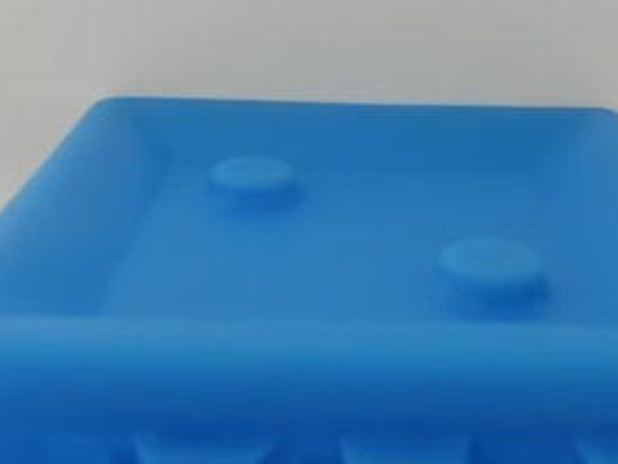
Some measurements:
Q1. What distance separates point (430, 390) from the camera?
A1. Point (430, 390) sits about 7.1 cm away.

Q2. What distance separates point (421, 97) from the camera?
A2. Point (421, 97) sits about 11.0 cm away.

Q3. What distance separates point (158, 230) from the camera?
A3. Point (158, 230) sits about 8.7 cm away.

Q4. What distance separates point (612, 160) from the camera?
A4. Point (612, 160) sits about 10.0 cm away.

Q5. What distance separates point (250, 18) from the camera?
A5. Point (250, 18) sits about 10.7 cm away.

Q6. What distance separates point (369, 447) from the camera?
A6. Point (369, 447) sits about 7.2 cm away.

